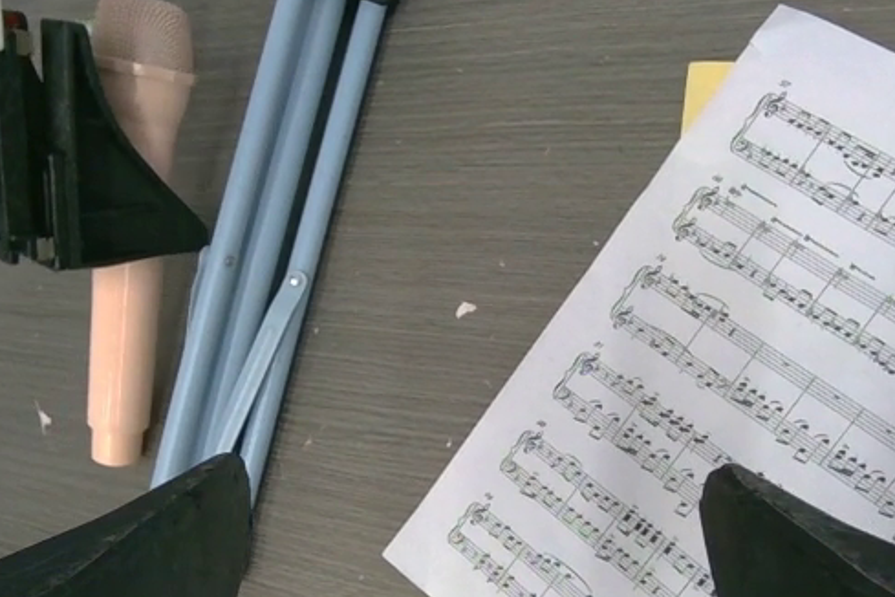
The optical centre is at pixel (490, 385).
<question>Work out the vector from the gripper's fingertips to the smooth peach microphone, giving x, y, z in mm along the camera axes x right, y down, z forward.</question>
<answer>(-157, -180, 211)</answer>
